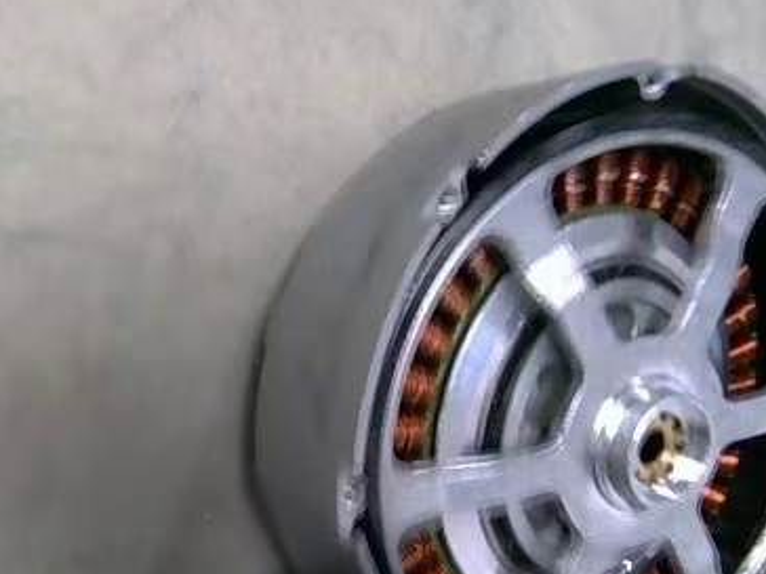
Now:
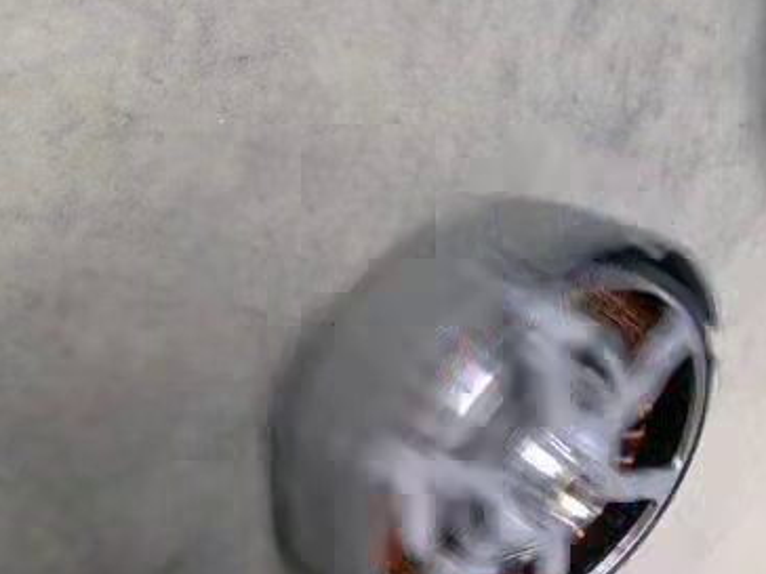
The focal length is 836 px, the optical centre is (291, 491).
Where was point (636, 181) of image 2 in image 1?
hidden
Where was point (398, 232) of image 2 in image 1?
hidden
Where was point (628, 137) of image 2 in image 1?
hidden
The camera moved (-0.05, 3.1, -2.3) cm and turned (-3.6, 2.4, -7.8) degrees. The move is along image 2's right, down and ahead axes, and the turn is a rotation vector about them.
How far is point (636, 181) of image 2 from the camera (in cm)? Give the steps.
Match in image 1: hidden, so can't triangulate
Depth ≈ 17.8 cm
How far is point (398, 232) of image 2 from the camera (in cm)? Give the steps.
Match in image 1: hidden, so can't triangulate
Depth ≈ 14.8 cm
